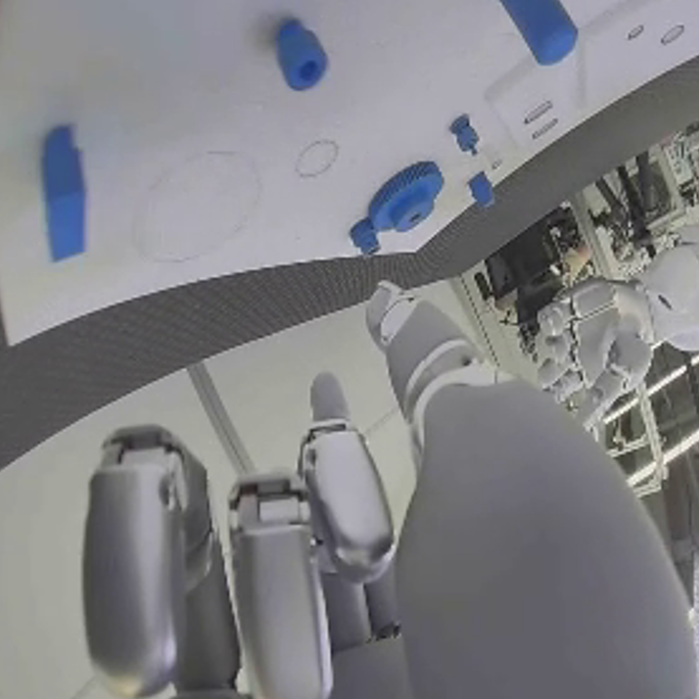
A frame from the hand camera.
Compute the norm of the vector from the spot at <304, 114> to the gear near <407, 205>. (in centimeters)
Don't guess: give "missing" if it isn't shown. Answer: It's about 12 cm.
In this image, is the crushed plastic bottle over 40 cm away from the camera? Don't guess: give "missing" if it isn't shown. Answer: missing
